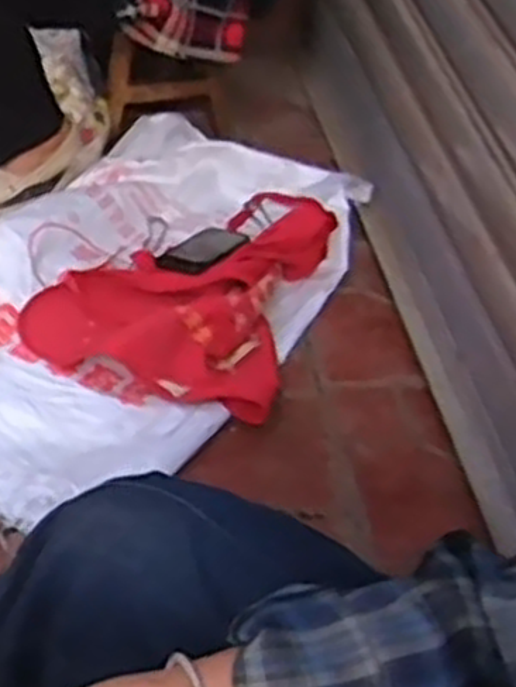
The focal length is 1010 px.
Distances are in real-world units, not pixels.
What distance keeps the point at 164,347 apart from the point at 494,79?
1.618 ft

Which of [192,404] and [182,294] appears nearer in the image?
[192,404]

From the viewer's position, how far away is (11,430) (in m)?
1.20

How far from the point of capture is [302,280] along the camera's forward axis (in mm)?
1486

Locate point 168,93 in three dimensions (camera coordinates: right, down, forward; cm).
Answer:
(-15.2, -40.9, 172.5)

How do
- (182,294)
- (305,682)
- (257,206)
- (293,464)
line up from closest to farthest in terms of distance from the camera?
(305,682), (293,464), (182,294), (257,206)

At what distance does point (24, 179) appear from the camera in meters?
1.58

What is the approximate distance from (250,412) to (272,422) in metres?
0.03

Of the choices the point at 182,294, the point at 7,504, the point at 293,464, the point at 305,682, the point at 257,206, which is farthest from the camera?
the point at 257,206

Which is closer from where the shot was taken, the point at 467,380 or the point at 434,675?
the point at 434,675

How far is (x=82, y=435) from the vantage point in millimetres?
1212

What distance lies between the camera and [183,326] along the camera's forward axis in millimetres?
1295

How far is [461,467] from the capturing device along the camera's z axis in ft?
4.12

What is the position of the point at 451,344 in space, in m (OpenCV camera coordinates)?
(0.247, 0.005, 1.342)

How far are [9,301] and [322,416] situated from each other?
1.456ft

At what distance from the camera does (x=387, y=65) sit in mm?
1588

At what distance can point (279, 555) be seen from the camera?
1.768 ft

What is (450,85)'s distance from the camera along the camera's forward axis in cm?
135.8

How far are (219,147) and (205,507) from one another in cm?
116.4

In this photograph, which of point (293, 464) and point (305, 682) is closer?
point (305, 682)

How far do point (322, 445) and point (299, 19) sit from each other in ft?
3.40

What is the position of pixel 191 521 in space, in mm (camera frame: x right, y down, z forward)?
(-35, 94, 527)

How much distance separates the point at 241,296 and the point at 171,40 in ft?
1.38
